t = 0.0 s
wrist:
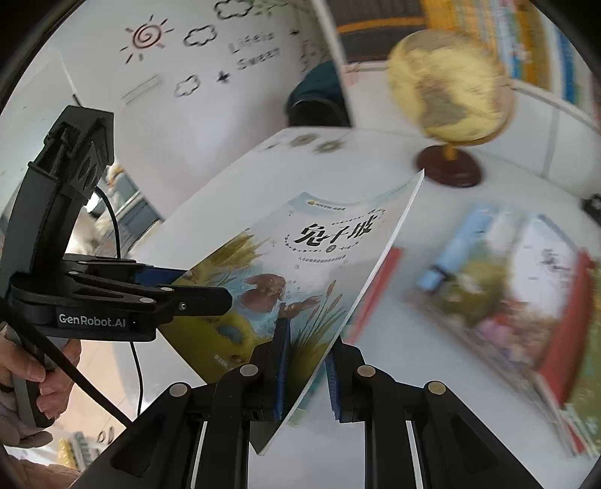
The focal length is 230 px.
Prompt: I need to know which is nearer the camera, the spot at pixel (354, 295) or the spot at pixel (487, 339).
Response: the spot at pixel (354, 295)

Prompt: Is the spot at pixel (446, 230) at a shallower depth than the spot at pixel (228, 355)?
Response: no

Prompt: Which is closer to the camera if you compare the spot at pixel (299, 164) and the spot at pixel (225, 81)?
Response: the spot at pixel (299, 164)

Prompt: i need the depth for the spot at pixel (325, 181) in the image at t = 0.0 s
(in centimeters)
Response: 40.6 centimeters

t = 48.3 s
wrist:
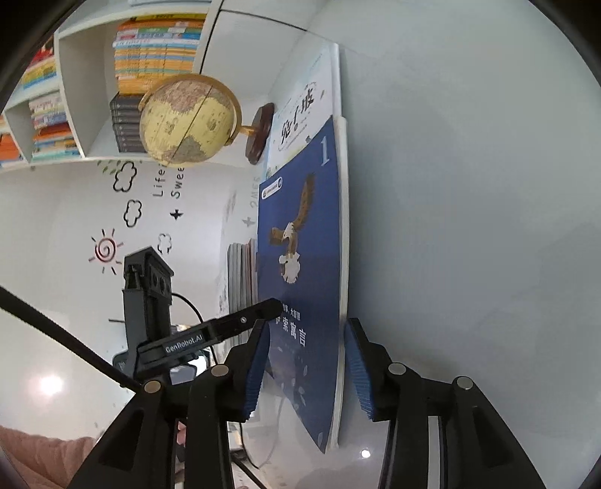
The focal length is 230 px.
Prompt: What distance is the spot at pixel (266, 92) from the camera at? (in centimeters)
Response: 41.3 centimeters

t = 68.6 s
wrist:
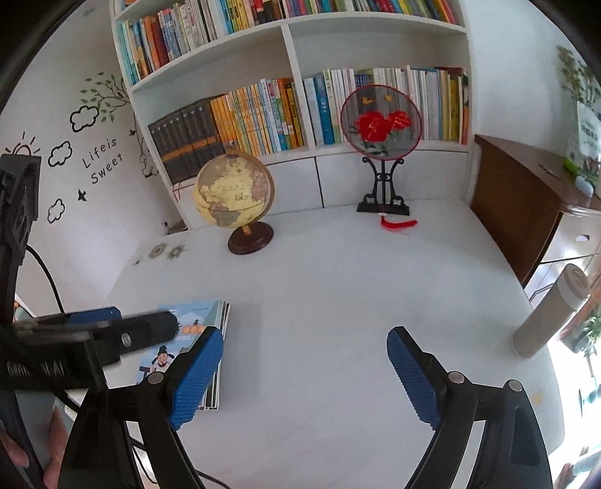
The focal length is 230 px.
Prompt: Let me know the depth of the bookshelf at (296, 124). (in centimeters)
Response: 56.8 centimeters

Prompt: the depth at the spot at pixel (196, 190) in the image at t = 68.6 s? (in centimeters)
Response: 47.8 centimeters

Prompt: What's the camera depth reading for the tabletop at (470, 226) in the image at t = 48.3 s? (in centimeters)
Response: 7.2 centimeters

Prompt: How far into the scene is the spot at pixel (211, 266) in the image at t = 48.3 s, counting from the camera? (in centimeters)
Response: 164.5 centimeters

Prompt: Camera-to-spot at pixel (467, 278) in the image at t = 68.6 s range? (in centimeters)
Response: 42.2 centimeters

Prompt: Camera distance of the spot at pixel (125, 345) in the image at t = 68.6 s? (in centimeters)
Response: 7.4 centimeters

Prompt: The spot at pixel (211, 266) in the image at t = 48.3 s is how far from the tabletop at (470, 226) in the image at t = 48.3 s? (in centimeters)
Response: 174.5 centimeters

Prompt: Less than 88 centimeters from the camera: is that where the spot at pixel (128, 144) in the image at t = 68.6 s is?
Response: no

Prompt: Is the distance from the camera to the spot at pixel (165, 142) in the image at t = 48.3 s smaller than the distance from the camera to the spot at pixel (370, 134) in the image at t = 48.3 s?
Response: no

